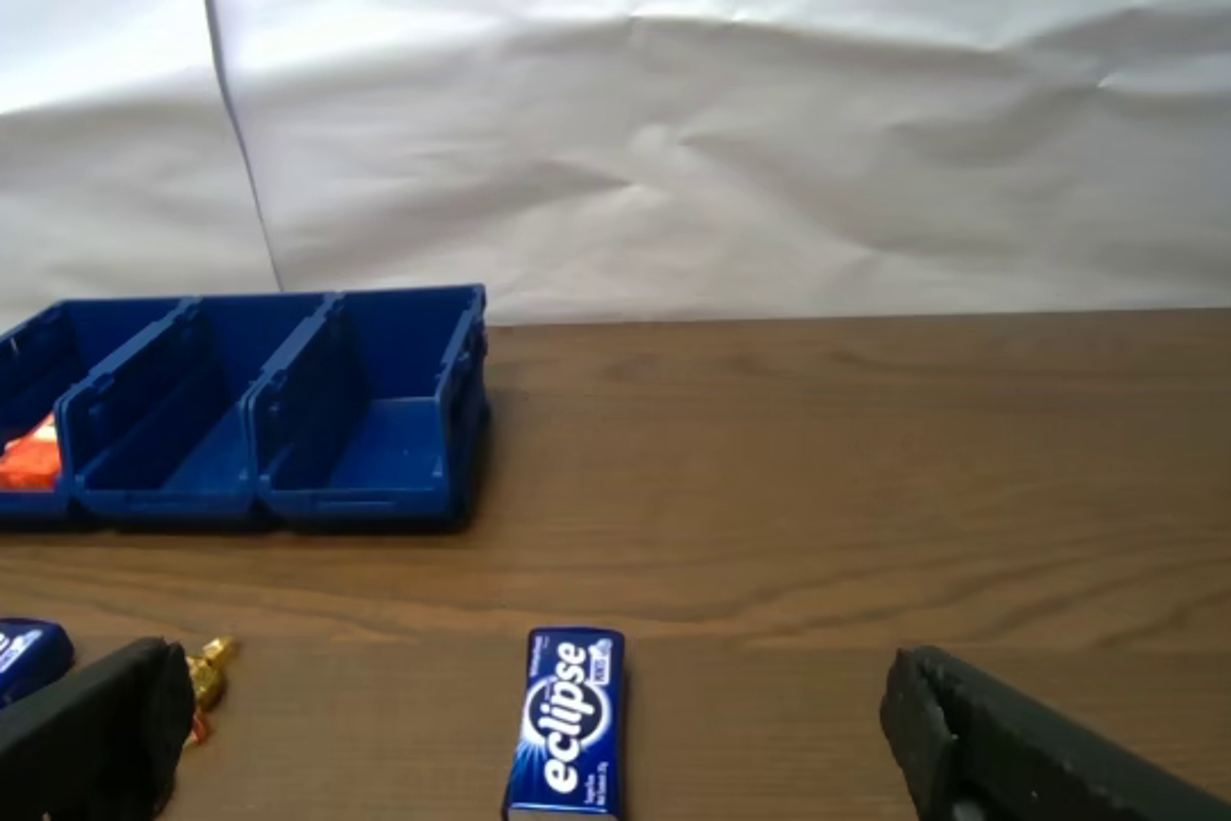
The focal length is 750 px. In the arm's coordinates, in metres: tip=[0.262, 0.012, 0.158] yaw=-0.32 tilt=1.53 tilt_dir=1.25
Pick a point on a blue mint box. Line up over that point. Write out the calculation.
Blue mint box: at (566, 771)
Going straight down, the gripper lands: below the image
Error right in the image ≈ -0.004 m
Error up in the image ≈ 0.076 m
Image right, in the arm's axes = (cos(yaw), sin(yaw)) = (cos(-0.32), sin(-0.32)) = (0.949, -0.315)
Image up, in the arm's axes = (-sin(yaw), cos(yaw)) = (0.315, 0.949)
Move = error right × image right + error up × image up = -0.004 × (0.949, -0.315) + 0.076 × (0.315, 0.949) = (0.020, 0.073) m
Target = tip + move = (0.262, 0.012) + (0.020, 0.073) = (0.282, 0.085) m
Length of the move = √(0.020² + 0.073²) = 0.076 m
Already lined up (within 0.02 m)? 0.076 ≥ 0.02, so no
